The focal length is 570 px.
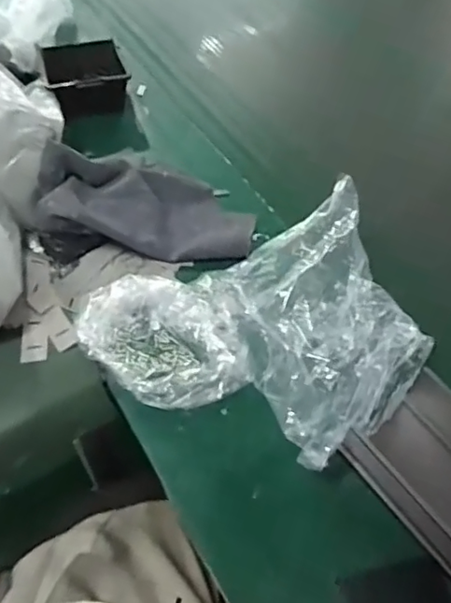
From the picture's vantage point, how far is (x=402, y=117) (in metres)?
1.995

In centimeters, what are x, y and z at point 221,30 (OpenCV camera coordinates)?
(-1.3, -96.2, 199.1)

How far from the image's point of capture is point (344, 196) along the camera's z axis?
24.52 inches

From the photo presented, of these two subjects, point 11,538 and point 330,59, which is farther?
point 330,59

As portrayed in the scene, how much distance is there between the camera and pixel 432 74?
1908 millimetres

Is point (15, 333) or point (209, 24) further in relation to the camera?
point (209, 24)

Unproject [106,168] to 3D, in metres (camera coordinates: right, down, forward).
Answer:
(-0.142, -0.159, 0.678)

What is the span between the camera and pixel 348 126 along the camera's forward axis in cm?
214.1

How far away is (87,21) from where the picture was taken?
970mm

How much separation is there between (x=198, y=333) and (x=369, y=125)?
1740 millimetres

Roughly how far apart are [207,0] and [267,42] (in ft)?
0.826

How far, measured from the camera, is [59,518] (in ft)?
2.136

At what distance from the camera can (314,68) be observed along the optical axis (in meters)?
2.082

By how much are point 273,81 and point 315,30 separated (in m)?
0.226

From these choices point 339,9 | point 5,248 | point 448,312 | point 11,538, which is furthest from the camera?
point 339,9

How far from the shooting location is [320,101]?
6.940 ft

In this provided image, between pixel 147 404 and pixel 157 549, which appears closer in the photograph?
pixel 147 404

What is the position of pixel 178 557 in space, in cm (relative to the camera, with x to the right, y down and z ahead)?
(-5.2, 28.6, 64.6)

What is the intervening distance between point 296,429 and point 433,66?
1774 millimetres

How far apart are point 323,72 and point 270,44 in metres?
0.227

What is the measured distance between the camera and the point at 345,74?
207.7 cm

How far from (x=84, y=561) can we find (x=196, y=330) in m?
0.259

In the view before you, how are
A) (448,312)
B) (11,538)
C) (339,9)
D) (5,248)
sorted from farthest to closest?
1. (339,9)
2. (448,312)
3. (11,538)
4. (5,248)
